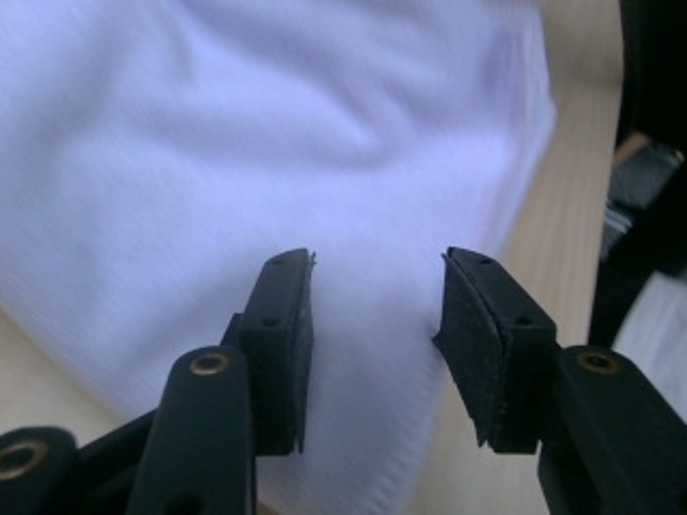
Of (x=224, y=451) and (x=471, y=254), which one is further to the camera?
(x=471, y=254)

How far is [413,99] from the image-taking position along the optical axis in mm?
196

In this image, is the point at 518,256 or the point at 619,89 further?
the point at 619,89

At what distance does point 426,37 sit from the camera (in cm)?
20.4

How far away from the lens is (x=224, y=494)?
46 mm

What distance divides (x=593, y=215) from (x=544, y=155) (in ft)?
0.120

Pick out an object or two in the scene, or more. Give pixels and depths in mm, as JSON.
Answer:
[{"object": "white towel", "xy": [200, 140], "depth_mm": 159}]

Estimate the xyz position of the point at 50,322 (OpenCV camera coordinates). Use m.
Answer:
(-0.068, 0.015, 0.106)

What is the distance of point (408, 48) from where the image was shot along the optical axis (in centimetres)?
20.0

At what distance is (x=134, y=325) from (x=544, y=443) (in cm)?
9.1

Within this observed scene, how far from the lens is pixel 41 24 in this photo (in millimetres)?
129

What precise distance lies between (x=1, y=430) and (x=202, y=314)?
0.057 m

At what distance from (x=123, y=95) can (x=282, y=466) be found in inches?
4.93

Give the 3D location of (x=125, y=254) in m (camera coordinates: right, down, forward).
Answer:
(-0.058, -0.001, 0.121)

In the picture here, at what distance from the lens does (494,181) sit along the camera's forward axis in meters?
0.196

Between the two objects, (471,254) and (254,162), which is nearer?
(471,254)

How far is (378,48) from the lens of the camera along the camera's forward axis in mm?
194

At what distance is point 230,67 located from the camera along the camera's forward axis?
0.175 meters
